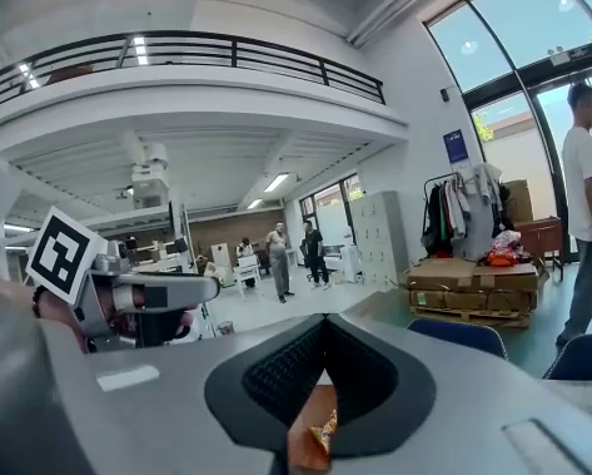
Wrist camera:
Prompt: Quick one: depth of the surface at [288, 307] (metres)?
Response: 3.457

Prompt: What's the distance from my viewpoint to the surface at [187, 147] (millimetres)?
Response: 2346

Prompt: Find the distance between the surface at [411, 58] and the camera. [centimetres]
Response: 196.2

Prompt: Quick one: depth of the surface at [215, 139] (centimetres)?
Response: 233.7

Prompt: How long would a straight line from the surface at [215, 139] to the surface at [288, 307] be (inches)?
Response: 116.8

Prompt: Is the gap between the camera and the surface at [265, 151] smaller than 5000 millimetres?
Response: yes

